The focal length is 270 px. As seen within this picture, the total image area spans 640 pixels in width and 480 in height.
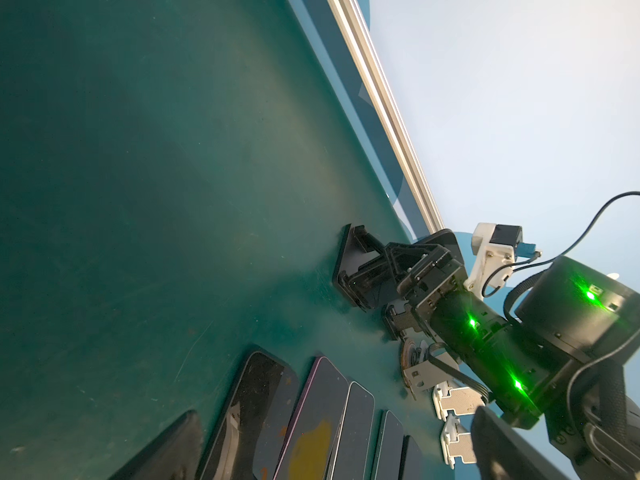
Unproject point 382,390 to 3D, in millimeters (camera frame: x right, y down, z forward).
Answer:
(99, 221, 404)

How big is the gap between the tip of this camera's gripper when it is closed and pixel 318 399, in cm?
23.1

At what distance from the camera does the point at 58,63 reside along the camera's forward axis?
0.18 meters

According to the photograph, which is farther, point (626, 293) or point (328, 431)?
point (328, 431)

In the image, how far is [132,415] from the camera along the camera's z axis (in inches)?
6.76

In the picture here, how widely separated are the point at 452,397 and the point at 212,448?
1.815 feet

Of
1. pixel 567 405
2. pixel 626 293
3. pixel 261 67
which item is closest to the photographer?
pixel 626 293

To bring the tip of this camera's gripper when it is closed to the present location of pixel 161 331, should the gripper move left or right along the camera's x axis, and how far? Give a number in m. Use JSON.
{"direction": "left", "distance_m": 0.118}

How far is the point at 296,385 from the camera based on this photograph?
0.890 ft

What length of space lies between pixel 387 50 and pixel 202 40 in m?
0.28

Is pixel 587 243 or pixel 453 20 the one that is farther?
pixel 587 243

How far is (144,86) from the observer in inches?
8.74

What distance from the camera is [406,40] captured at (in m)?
0.41

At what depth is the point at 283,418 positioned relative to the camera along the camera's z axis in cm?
25.1

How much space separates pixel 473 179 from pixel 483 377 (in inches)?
16.73

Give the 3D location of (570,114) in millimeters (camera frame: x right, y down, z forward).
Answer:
(393, -184, 405)

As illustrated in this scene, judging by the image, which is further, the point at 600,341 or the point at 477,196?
the point at 477,196

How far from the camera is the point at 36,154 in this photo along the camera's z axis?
6.58 inches

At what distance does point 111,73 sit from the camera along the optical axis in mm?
207

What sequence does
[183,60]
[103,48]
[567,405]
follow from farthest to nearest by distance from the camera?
[183,60]
[103,48]
[567,405]

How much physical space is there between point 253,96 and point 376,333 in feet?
1.16

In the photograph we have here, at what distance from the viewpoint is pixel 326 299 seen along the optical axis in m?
0.34

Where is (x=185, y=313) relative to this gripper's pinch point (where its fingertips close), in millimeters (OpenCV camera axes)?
(-108, -3, 117)

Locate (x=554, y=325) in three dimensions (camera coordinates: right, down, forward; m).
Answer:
(0.162, 0.055, 0.171)

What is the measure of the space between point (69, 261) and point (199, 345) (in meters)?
0.10

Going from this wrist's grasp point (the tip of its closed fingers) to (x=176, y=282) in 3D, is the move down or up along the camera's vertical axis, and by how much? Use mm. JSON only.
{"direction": "up", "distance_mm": 25}

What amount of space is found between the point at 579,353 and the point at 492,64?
40.6 cm
